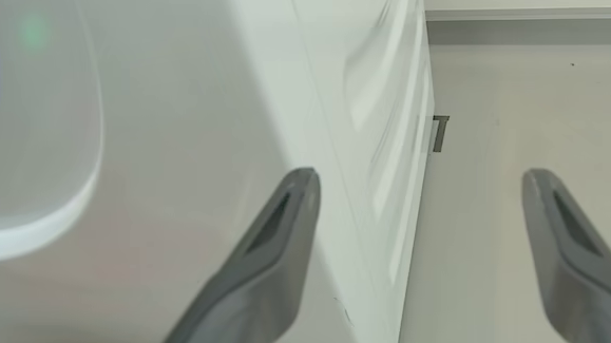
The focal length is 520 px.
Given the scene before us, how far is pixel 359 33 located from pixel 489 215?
355mm

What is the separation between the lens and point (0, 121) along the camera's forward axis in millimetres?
333

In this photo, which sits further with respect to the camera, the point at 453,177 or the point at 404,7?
the point at 453,177

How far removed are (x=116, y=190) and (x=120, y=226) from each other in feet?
0.115

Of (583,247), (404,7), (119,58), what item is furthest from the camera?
(404,7)

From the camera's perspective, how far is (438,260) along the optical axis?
1.982ft

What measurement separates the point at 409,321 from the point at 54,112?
398mm

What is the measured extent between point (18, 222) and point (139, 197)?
135mm

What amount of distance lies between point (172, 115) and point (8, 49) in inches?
3.81

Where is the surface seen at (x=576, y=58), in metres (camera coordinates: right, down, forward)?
(0.458, -0.197, 0.830)

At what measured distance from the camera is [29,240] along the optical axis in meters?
0.390

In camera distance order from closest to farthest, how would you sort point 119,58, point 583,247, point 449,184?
point 583,247, point 119,58, point 449,184

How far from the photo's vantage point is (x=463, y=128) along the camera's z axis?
0.769 m

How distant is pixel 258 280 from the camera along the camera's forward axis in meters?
0.083

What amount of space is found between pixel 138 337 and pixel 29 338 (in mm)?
124

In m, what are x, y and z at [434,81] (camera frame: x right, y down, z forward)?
(0.216, -0.157, 0.875)

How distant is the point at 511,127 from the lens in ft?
2.443

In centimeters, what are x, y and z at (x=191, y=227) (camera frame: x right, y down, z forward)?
(-6.8, 3.3, 32.5)

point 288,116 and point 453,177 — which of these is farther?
point 453,177

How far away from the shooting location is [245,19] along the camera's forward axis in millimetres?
222

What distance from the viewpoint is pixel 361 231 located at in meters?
0.386

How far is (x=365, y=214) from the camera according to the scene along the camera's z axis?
15.67 inches
